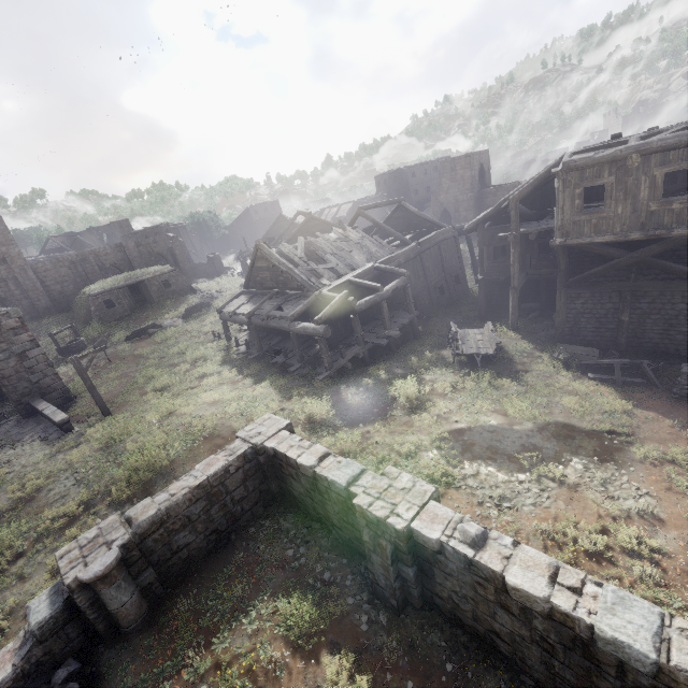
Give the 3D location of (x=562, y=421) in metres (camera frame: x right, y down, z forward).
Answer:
(7.92, 2.82, 12.45)

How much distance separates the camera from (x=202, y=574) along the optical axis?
8.80 m

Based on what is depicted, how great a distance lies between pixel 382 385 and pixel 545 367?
7672mm

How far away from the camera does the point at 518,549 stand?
5.75m

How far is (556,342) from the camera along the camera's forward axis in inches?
719

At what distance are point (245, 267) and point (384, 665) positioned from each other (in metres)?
42.3

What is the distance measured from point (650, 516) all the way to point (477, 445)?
4.56m

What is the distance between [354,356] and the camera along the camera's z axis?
18.3 meters

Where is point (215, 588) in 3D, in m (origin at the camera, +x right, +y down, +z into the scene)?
(-3.14, 5.97, 8.40)

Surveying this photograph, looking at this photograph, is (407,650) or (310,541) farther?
(310,541)

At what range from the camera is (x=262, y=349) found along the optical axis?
72.3ft

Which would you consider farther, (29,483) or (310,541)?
(29,483)

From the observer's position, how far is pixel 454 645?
22.0 ft

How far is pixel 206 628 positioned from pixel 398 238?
23.3 meters

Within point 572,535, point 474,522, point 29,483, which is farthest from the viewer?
point 29,483

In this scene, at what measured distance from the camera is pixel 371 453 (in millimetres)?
12273

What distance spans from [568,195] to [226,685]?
60.0 ft

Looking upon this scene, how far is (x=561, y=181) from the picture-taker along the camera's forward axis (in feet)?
45.1

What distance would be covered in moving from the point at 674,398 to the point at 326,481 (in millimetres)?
13507

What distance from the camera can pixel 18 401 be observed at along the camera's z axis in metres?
17.6

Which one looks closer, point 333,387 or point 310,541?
point 310,541

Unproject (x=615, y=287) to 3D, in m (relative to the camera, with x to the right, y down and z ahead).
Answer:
(12.47, -2.59, 15.80)

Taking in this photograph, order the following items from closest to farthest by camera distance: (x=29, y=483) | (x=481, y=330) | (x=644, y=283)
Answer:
(x=29, y=483) < (x=644, y=283) < (x=481, y=330)
